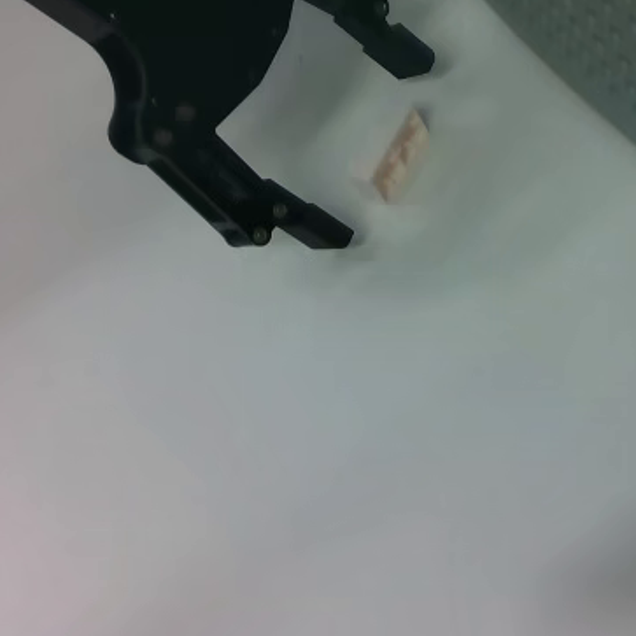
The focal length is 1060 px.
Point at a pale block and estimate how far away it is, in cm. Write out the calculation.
Location: (398, 155)
Edge pixels: (380, 194), (423, 118)
Size in the image = sqrt((423 - 380)^2 + (194 - 118)^2) = 87 px
Actual size: about 3.1 cm
Distance from the camera = focal length * actual size / size in the image = 1060 * 3.1 / 87 = 37.8 cm
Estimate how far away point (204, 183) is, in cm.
29.4
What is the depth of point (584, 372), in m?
0.295
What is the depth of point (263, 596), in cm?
29.5
